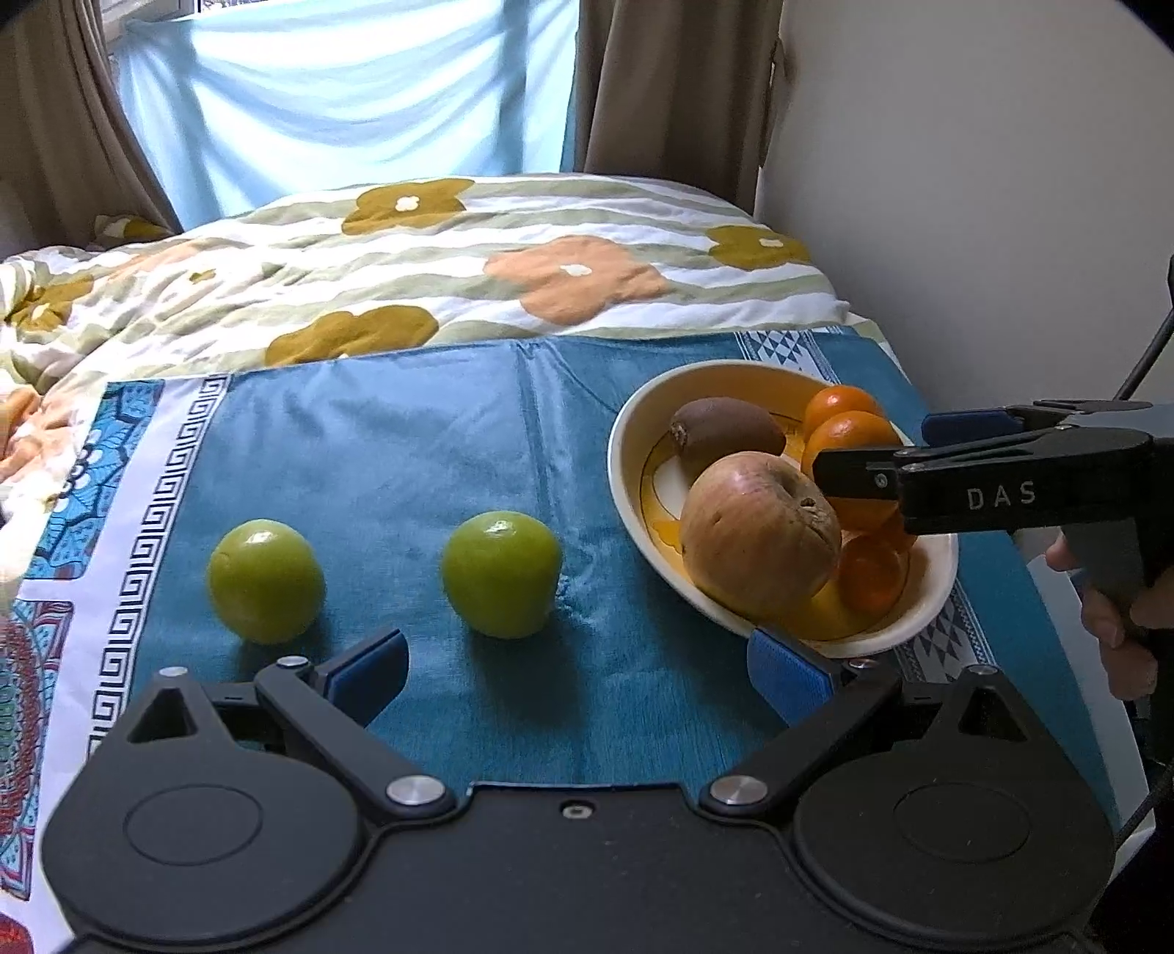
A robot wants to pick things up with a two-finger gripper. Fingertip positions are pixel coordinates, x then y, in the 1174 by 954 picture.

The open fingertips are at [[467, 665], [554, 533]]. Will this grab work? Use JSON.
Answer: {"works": true}

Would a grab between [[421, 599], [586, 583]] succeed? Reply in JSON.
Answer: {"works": true}

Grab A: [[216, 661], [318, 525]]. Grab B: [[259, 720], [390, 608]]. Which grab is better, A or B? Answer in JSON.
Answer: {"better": "A", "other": "misses"}

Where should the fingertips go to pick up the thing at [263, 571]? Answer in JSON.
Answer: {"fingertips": [[213, 646], [336, 548]]}

